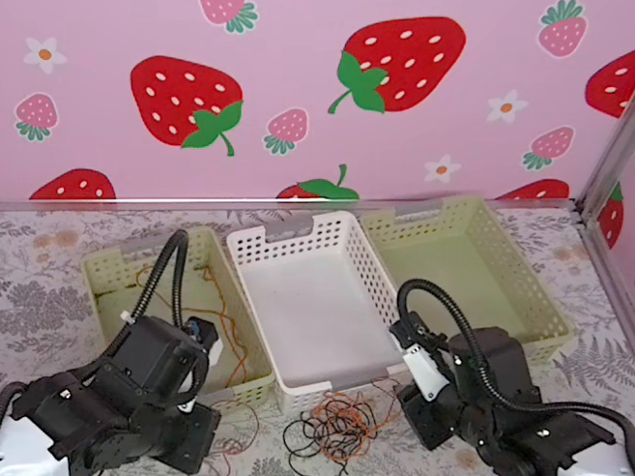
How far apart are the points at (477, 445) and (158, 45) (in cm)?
70.6
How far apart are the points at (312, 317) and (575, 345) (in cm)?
39.3
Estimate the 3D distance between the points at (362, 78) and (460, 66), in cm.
14.6
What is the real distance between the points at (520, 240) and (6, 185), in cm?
88.8
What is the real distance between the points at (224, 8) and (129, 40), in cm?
14.8
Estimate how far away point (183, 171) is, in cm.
121.3
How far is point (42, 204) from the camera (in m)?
1.26
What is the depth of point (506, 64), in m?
1.07
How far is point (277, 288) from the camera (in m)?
1.12
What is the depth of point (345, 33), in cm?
102.8
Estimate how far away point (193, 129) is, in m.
1.16
